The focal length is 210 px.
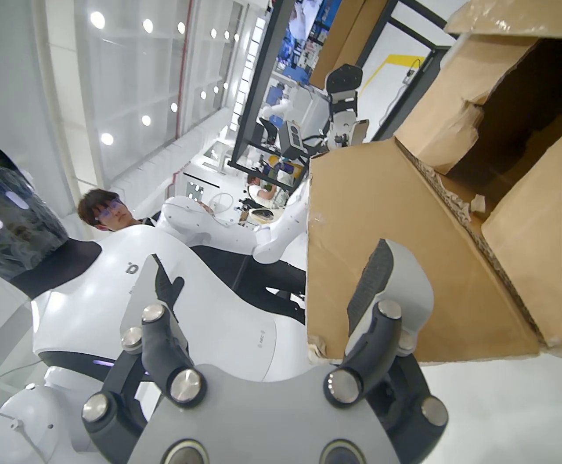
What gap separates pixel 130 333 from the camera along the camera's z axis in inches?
3.16

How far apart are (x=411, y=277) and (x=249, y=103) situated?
96.5cm

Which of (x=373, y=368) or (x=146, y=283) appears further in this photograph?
(x=146, y=283)

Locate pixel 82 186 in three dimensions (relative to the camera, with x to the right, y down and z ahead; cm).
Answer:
(-328.1, -87.1, 363.2)

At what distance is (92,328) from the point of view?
0.990 feet

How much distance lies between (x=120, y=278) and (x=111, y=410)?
1.152ft

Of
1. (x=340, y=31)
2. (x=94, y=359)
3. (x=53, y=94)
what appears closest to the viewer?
(x=94, y=359)

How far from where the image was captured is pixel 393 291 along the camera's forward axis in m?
0.079

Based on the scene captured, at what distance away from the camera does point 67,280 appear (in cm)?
34.9

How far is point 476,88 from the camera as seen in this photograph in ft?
0.519

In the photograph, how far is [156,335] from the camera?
75mm

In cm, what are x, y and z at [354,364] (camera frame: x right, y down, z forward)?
(2.7, 4.0, 6.5)

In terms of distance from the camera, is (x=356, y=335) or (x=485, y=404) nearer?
(x=356, y=335)

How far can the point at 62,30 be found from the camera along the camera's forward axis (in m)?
2.193

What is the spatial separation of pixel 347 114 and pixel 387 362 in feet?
1.366

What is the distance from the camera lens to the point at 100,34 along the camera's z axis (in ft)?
8.585

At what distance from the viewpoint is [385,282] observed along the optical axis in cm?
8.1

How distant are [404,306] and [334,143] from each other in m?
0.362

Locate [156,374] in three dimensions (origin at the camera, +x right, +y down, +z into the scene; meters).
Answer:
(-0.035, 0.043, 0.065)

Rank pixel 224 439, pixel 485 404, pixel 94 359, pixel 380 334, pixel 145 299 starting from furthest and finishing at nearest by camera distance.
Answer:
pixel 94 359, pixel 485 404, pixel 145 299, pixel 380 334, pixel 224 439

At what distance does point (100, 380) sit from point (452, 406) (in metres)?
0.475

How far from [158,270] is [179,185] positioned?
5.754 meters

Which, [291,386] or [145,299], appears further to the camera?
[145,299]
